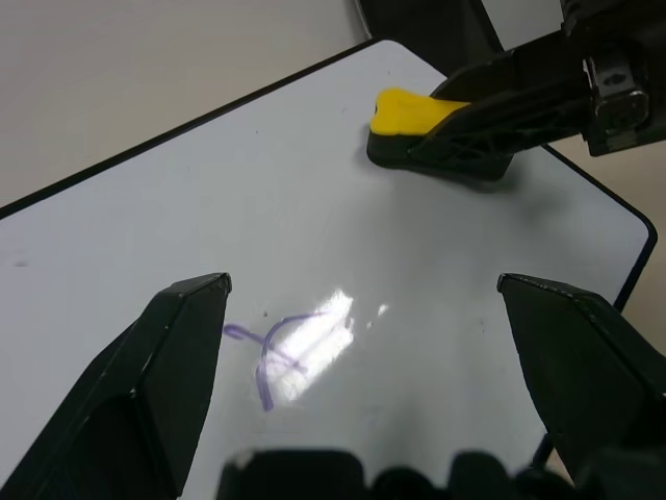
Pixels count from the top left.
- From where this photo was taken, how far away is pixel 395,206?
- 188 mm
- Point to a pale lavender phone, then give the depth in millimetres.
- Not found
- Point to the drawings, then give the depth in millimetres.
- 276,349, 141 mm
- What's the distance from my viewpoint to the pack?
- No pack in this image
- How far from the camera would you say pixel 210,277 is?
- 96 mm
